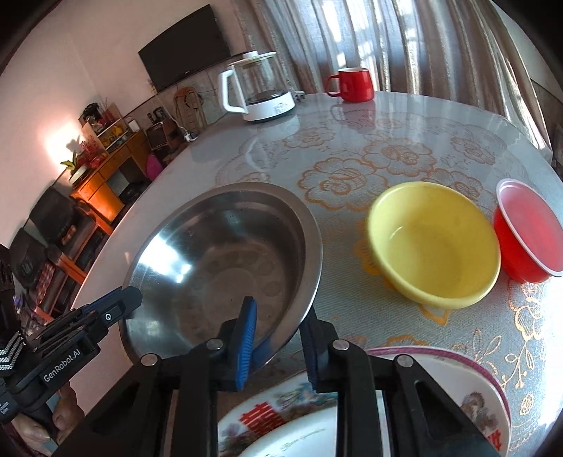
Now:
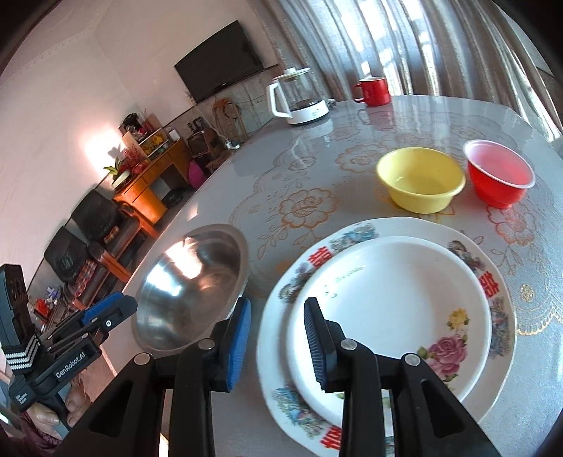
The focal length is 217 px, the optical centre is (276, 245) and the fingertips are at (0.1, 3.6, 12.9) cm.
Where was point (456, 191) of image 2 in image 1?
[487, 291]
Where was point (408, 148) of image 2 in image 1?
[415, 182]
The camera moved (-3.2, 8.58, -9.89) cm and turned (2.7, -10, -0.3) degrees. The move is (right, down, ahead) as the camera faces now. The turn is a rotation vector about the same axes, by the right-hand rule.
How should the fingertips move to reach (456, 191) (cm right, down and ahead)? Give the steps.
Same point in image 1: (487, 291)
Lens distortion: too large to triangulate
Depth by eye ~ 16.0 cm
Right of the camera ~ 18.6 cm
Down from the camera ~ -5.6 cm
From the fingertips = (right, down, depth) - fingertips = (18.6, -5.6, 16.0) - (0.1, 3.6, 12.9) = (18.5, -9.2, 3.1) cm
Would closing now pinch that exact spot? no
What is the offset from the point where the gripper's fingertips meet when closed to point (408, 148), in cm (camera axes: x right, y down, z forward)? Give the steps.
Same point in image 1: (415, 182)
Lens distortion: too large to triangulate
Depth by eye ~ 23.4 cm
Right of the camera ~ 18.0 cm
Down from the camera ~ -13.3 cm
From the fingertips = (right, down, depth) - fingertips = (18.0, -13.3, 23.4) - (0.1, 3.6, 12.9) = (17.9, -16.9, 10.5) cm
Would closing now pinch that exact spot? no
